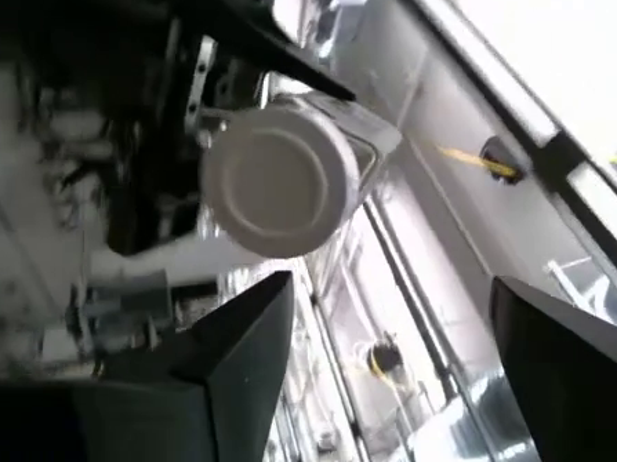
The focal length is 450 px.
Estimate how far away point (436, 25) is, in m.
1.903
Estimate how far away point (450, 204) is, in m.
3.177
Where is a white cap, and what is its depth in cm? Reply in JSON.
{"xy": [279, 184], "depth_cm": 12.7}
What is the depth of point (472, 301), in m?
3.072
